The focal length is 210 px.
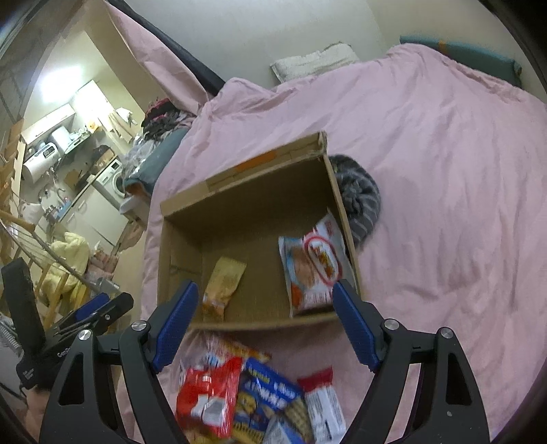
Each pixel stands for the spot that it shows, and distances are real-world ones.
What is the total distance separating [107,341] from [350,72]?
110.1 centimetres

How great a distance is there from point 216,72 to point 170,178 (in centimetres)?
120.4

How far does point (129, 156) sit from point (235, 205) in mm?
922

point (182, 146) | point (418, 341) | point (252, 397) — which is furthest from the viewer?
point (182, 146)

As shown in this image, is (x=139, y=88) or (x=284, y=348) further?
(x=139, y=88)

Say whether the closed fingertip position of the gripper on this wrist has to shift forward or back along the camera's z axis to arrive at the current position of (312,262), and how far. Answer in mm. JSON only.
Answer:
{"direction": "forward", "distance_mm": 114}

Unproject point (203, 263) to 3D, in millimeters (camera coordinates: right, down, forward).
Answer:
(-118, 70, 390)

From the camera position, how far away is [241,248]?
1.191 feet

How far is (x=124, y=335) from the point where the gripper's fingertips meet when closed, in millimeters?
88

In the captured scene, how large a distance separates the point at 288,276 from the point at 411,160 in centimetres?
31.8

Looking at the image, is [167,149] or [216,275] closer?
[216,275]

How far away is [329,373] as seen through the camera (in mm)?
194

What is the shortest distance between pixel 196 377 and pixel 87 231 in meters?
2.542

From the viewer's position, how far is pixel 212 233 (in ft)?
1.319

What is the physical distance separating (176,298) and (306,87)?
3.477ft

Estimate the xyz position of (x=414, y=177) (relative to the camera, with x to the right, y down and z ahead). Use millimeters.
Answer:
(262, -89, 296)

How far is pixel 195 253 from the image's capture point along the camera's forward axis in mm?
383

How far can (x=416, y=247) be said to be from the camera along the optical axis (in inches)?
9.31

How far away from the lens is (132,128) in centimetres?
240.8

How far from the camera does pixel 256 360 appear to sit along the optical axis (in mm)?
209

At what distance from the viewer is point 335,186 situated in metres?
0.214

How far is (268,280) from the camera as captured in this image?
31.6 centimetres

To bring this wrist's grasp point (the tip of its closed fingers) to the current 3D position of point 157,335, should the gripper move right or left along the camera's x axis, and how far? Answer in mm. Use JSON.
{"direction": "left", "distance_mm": 45}

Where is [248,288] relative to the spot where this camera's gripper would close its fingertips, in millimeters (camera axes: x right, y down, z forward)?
(-28, 61, 197)

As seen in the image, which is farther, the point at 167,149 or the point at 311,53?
the point at 311,53

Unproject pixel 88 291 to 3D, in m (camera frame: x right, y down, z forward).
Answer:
(-1.393, 0.504, 1.170)

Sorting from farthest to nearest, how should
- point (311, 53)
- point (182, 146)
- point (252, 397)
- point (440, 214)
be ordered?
point (311, 53) > point (182, 146) > point (440, 214) > point (252, 397)
